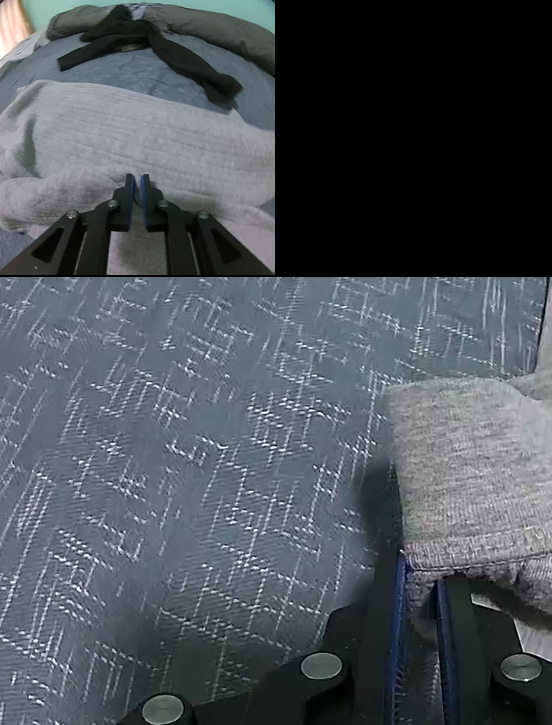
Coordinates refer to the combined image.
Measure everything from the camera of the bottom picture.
Operator: From this vantage point, how far off is pixel 357,423?
Robot: About 172 mm
Operator: 100 mm: is pixel 522,323 farther than that from the camera? (Y/N)
Robot: Y
Operator: Find the distance between pixel 110,557 and the camera.
Robot: About 149 mm
Operator: How far is pixel 119,438 from where the picture was taken?
Robot: About 161 mm
Operator: What's the distance to pixel 106,721 from the camera position?
Robot: About 132 mm
Operator: What's the spatial distance between pixel 357,423 and pixel 106,721?
Robot: About 124 mm
